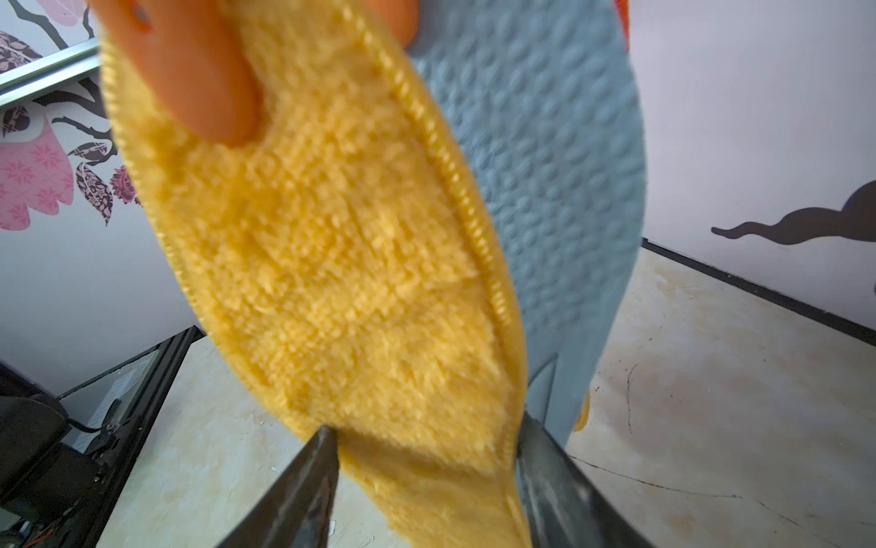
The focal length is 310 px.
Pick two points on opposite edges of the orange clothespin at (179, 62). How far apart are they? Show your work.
True size ≈ 1.6 cm
Edges: (148, 84), (229, 28)
Size in the image = √((229 − 148)² + (84 − 28)²) = 98 px
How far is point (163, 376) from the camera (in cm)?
54.2
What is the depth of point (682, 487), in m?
0.209
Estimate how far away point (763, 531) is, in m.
0.183
